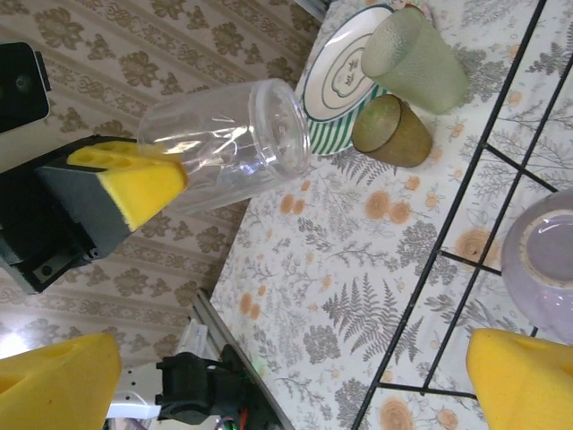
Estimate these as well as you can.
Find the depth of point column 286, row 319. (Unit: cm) 55.1
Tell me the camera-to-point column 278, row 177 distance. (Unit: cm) 18.8
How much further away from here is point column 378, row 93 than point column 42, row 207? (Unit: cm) 31.2
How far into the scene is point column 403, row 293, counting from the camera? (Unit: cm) 39.8
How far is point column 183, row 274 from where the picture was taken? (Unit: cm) 82.0
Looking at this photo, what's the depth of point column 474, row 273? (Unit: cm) 27.7
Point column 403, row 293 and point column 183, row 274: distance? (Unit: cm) 56.9
